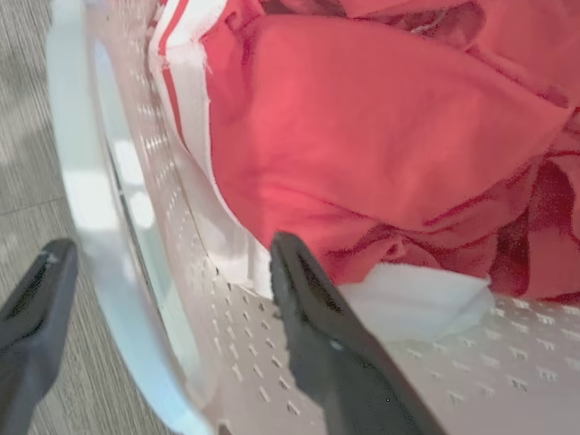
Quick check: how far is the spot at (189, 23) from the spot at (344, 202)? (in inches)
4 in
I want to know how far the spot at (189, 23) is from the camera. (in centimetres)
19 cm
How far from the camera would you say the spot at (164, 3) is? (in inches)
7 in
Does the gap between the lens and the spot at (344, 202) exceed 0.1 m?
yep
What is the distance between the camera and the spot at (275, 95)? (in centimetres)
20 cm
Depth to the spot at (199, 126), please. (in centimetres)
20 cm
